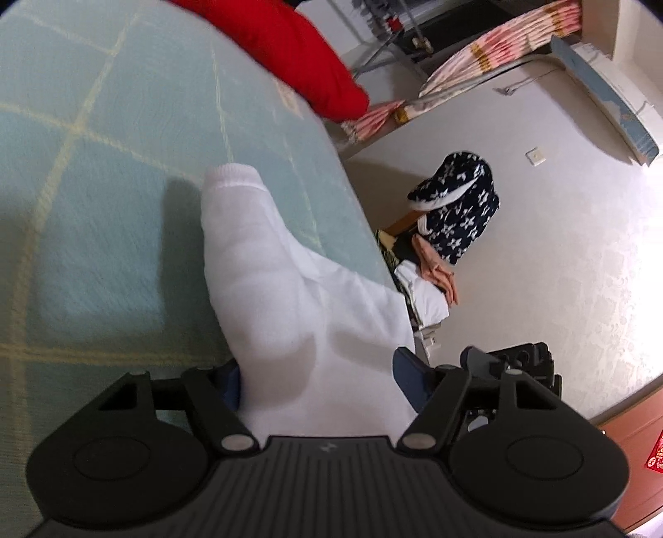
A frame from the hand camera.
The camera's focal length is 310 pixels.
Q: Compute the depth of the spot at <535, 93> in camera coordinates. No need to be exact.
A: Around 51 inches.
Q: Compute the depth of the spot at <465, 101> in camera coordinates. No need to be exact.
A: Around 60 inches.
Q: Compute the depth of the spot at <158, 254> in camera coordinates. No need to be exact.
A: Around 7 inches.
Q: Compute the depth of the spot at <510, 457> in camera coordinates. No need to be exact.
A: Around 2 inches.
